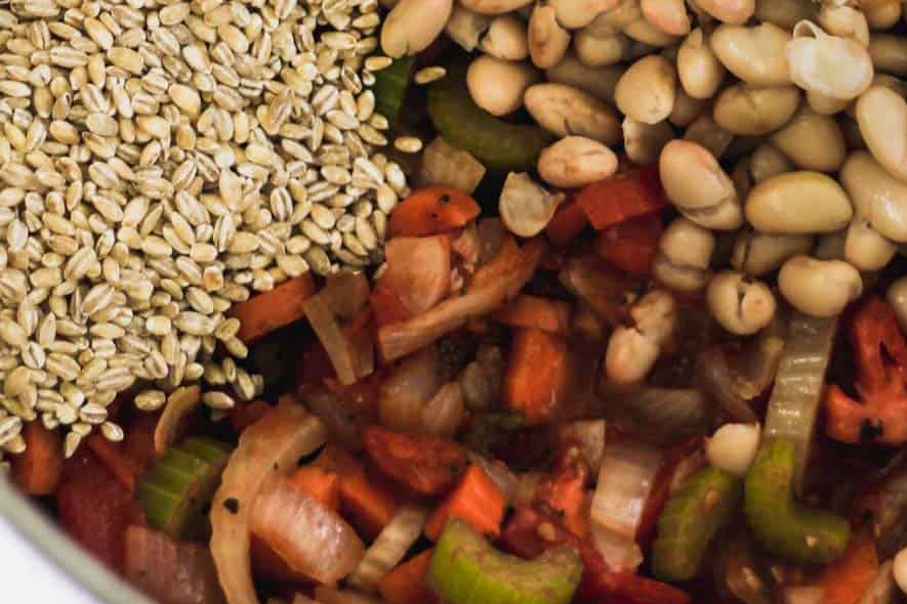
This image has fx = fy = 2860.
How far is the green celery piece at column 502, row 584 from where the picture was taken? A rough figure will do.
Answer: 45 cm
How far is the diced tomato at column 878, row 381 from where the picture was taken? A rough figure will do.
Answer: 48 cm
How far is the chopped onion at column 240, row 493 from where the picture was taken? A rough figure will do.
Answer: 47 cm
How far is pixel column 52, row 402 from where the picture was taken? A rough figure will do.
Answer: 47 cm
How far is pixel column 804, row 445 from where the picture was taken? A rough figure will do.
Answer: 48 cm
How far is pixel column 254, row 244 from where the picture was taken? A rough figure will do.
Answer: 49 cm
